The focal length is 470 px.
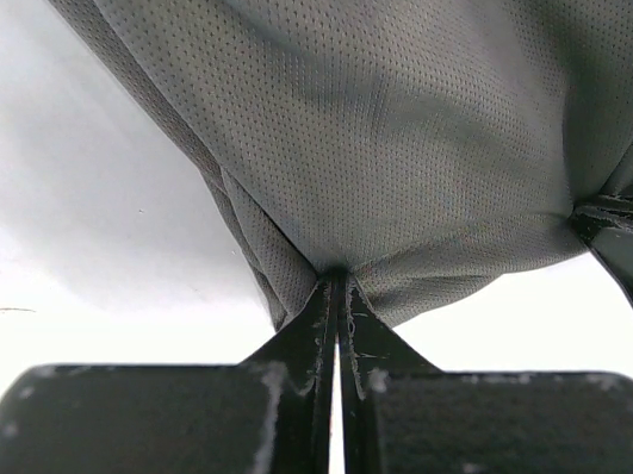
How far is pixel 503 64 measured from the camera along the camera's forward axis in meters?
0.12

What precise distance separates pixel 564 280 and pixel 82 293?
17.6cm

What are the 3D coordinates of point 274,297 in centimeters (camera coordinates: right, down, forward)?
(-1.4, 1.9, 15.1)

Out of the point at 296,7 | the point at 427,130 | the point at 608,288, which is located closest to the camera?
the point at 296,7

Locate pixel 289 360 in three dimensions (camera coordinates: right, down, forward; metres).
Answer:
(-0.005, 0.022, 0.083)

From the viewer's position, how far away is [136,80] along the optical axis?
0.367ft

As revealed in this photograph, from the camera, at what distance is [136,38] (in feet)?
0.32

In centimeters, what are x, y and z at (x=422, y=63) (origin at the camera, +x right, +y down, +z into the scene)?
(2.6, -4.3, 11.1)

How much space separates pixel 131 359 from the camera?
15.0cm

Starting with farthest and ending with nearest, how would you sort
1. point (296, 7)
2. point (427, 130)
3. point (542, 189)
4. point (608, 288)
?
point (608, 288)
point (542, 189)
point (427, 130)
point (296, 7)

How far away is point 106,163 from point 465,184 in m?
0.10

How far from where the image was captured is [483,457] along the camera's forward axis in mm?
29

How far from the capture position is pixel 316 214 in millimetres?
125

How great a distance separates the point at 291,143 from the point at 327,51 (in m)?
0.02

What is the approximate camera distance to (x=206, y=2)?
0.10 m

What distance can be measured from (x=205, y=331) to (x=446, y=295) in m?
0.08

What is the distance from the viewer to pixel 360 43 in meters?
0.10

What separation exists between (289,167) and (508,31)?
0.07 metres

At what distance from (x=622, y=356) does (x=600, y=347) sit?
20 millimetres

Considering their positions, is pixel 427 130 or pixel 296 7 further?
pixel 427 130

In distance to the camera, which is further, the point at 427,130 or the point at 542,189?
the point at 542,189

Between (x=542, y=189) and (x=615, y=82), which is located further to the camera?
(x=542, y=189)

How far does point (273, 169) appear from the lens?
11.6 cm
